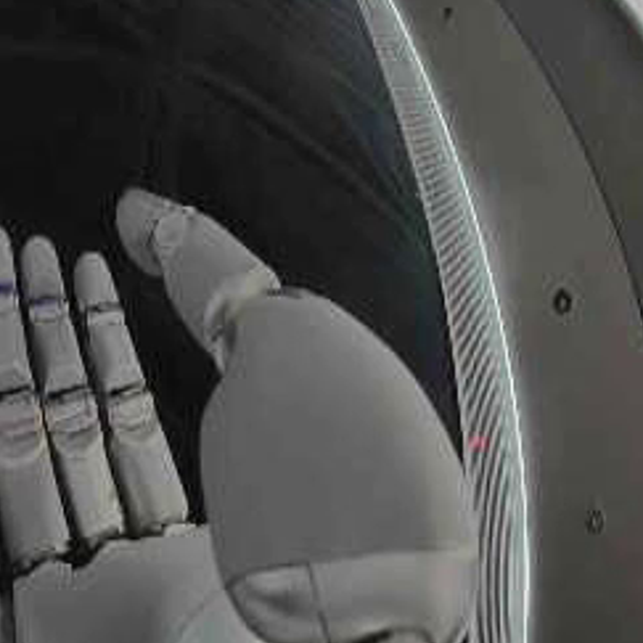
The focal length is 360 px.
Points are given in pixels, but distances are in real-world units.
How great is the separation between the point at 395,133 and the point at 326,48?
466 millimetres

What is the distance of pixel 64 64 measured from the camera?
0.495 meters

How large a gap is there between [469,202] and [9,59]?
1683mm

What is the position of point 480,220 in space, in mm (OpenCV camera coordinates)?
(726, -346, 1576)

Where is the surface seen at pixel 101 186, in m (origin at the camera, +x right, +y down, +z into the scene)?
(-0.363, -0.192, 0.515)

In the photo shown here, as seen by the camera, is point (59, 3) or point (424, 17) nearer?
point (59, 3)

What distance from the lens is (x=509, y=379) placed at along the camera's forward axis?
4.702 feet

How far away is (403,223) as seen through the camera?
143.5 centimetres

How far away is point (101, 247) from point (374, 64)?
5.725 feet

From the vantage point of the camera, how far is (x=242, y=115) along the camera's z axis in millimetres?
854

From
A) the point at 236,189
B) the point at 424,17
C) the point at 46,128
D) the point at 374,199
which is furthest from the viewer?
the point at 424,17

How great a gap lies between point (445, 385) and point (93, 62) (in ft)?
4.599

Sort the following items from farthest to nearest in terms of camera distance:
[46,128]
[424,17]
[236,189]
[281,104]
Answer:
[424,17] > [281,104] > [236,189] > [46,128]

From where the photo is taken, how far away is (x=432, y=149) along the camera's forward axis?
1.682 meters

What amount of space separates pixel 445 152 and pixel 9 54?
171.1 centimetres

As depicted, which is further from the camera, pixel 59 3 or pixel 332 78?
pixel 332 78

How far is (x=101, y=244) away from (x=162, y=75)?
0.397 meters

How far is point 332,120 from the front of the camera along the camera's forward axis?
121.8 cm

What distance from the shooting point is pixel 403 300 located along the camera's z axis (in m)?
1.278

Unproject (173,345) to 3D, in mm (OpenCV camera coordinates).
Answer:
(-245, 32, 563)

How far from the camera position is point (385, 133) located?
1.559m

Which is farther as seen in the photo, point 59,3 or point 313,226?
point 313,226

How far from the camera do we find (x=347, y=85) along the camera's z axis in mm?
1419
